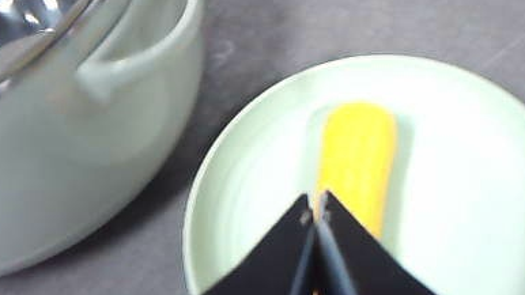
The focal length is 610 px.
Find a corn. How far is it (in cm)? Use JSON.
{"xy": [354, 161], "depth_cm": 31.2}
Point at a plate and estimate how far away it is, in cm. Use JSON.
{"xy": [483, 203], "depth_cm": 32.7}
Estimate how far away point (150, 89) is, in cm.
29.7
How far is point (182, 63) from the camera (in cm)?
32.1
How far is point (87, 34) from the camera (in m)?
0.260
